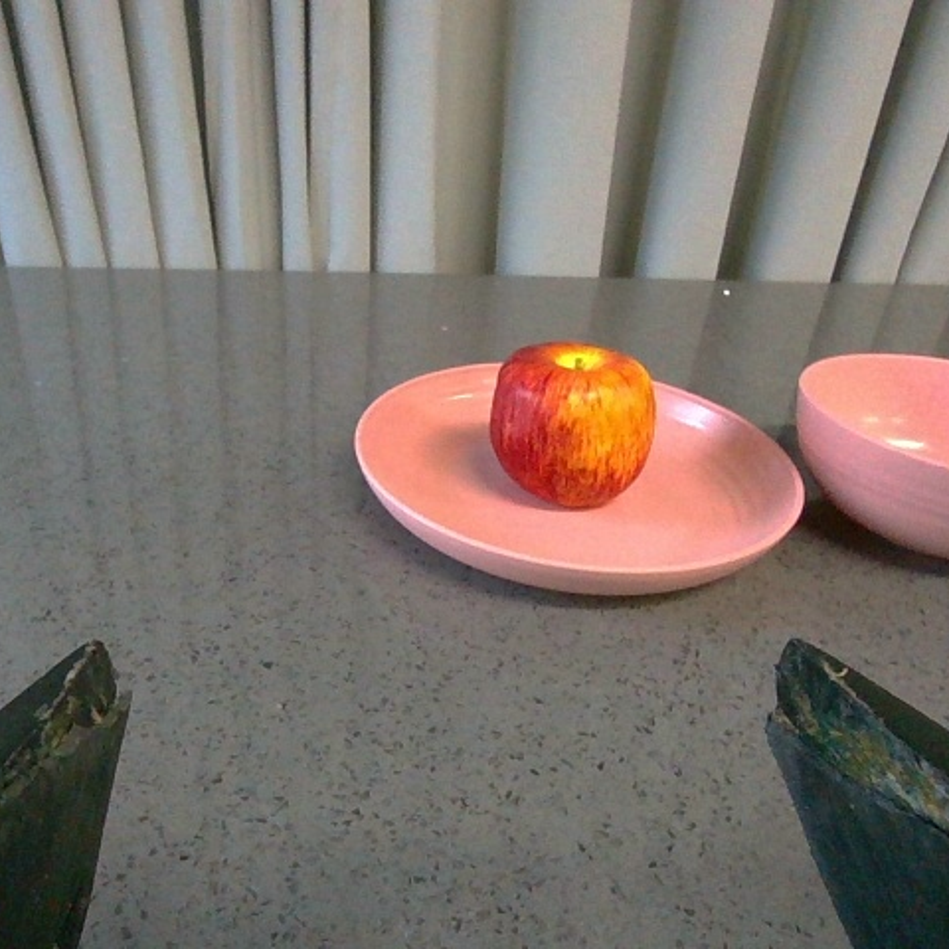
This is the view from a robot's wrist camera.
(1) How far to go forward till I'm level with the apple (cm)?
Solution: Around 21.0 centimetres
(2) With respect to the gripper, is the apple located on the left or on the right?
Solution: Right
